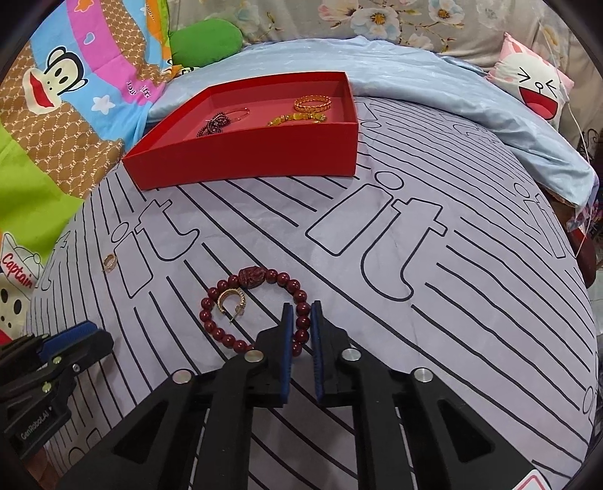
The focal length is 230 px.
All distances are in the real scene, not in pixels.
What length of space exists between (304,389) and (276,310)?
0.156 ft

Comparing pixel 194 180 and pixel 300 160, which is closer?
pixel 300 160

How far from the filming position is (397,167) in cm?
19.3

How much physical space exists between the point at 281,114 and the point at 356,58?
0.394m

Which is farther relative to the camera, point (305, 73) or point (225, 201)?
point (305, 73)

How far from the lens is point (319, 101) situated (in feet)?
0.990

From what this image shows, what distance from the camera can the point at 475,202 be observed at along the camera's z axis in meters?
0.162

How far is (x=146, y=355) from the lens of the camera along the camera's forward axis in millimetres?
116

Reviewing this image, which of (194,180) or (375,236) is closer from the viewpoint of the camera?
(375,236)

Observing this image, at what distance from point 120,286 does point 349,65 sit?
54.7cm

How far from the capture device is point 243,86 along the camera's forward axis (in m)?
0.311

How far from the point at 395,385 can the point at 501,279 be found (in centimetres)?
12.4

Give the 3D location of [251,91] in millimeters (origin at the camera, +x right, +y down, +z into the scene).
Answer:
(-87, -274, 318)

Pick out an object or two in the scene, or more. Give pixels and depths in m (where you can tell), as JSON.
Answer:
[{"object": "gold bangle", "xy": [313, 102]}, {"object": "gold hoop earring", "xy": [231, 303]}, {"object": "striped sheet", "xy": [452, 339], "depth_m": 0.106}]

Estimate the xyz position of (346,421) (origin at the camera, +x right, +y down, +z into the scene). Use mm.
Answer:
(21, 82, 91)

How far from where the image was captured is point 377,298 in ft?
0.417

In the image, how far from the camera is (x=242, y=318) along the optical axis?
5.05 inches

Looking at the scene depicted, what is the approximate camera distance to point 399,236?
0.491ft
